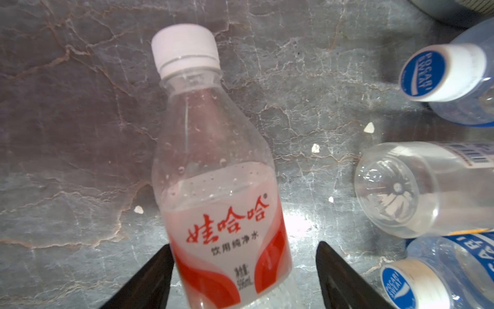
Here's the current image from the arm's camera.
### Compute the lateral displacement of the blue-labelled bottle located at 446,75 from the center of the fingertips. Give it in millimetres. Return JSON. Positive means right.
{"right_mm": 111}

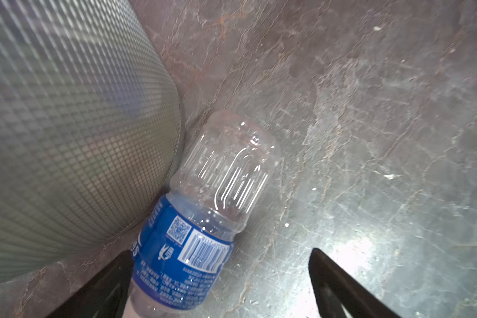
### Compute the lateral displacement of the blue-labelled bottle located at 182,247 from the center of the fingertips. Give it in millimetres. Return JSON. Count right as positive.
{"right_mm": -21}

